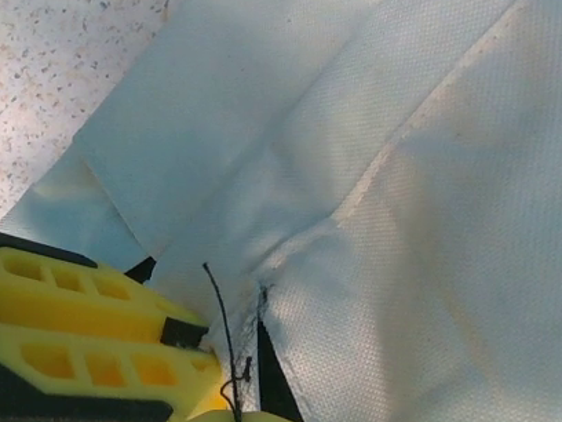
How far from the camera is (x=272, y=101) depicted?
0.18 m

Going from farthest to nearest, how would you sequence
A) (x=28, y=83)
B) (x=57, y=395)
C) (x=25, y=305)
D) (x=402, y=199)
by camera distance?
(x=28, y=83), (x=402, y=199), (x=25, y=305), (x=57, y=395)

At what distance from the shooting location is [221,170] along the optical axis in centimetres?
18.1

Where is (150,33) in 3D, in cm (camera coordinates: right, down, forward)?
(-5.8, -7.9, 23.9)

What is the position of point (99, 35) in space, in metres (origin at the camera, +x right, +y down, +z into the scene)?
(-0.083, -0.081, 0.245)

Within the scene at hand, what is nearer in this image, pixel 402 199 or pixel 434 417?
pixel 434 417

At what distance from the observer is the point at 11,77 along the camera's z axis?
0.26 meters

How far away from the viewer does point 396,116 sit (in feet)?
0.57

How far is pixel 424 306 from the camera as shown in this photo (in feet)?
0.53

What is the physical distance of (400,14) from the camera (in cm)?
17.9

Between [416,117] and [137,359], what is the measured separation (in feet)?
0.37

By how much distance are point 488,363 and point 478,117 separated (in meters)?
0.07

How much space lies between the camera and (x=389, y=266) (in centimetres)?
16.6

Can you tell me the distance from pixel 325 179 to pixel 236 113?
39 mm

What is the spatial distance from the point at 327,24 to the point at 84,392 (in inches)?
5.57

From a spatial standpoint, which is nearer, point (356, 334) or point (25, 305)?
point (25, 305)

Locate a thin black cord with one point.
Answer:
(222, 316)

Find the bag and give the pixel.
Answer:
(480, 178)

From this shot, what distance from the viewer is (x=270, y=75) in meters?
0.19
